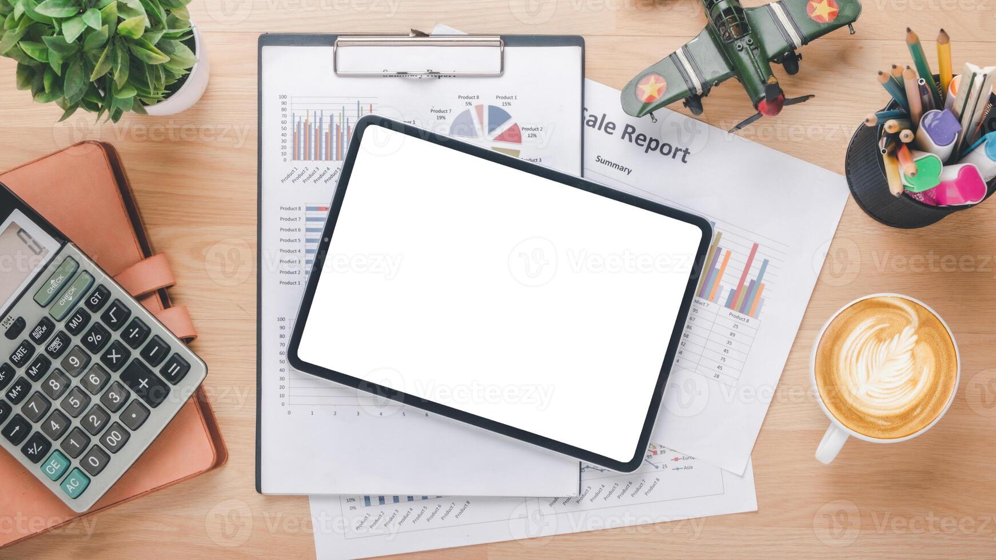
1. Set the gripper width for the white coffee cup at (x=836, y=425): how wide is it in inches? Digits only.
3
2. Edge to edge, how wide is the digital tablet at (x=500, y=291) in inches? Digits only.
9
3. Which is closer: the colored pencil at (x=922, y=65), the black clipboard at (x=387, y=74)?
colored pencil
4. At what distance from the camera does the white coffee cup at (x=836, y=425) appear in inches? Digits only.
18
5. At what distance from the camera does the white ceramic plant pot at (x=188, y=86) appear in inches? Digits only.
19
